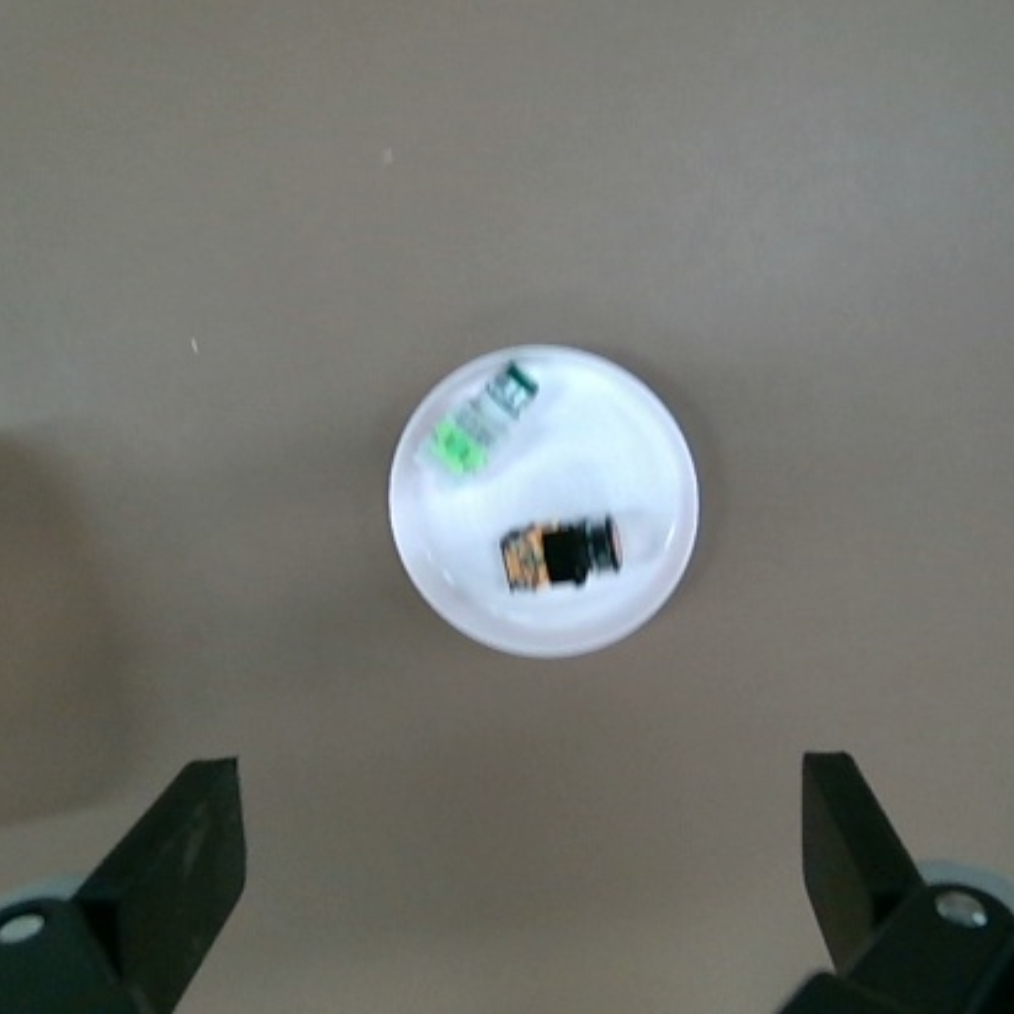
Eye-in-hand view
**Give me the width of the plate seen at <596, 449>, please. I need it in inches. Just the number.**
7.3

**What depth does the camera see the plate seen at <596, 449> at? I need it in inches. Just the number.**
22.6

